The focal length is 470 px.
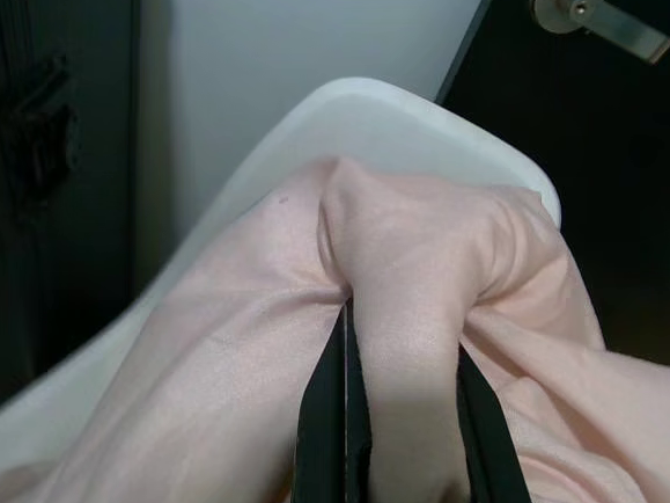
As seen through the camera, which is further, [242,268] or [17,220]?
[17,220]

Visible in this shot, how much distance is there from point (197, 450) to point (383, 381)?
52 mm

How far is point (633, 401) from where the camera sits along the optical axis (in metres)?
0.113

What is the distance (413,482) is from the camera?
67 millimetres

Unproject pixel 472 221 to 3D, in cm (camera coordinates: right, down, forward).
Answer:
(3.1, -0.7, 10.4)

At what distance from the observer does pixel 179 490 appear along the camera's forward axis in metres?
0.099

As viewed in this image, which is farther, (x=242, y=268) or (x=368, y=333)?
(x=242, y=268)

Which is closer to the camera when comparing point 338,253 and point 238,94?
point 338,253

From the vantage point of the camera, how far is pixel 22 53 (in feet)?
0.987

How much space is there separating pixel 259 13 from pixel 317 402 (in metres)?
0.540

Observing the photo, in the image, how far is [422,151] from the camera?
1.327 ft

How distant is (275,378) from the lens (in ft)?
0.348

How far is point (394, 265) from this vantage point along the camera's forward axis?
0.291ft

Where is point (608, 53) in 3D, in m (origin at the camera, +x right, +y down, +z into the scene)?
(0.259, -0.187, 0.432)

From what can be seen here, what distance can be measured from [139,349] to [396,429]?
0.336ft

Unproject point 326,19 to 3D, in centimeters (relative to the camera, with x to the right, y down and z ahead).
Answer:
(-0.9, -26.0, 51.7)

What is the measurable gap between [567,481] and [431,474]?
1.77 inches

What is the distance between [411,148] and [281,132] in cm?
11.8

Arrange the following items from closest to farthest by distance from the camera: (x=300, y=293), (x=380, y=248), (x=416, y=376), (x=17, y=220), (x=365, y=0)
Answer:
(x=416, y=376) → (x=380, y=248) → (x=300, y=293) → (x=17, y=220) → (x=365, y=0)

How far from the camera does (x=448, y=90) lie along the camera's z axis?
19.16 inches

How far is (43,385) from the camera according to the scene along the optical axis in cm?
45.0

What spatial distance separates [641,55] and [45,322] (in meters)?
0.623

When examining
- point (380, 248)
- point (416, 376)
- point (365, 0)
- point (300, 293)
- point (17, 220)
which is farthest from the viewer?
point (365, 0)
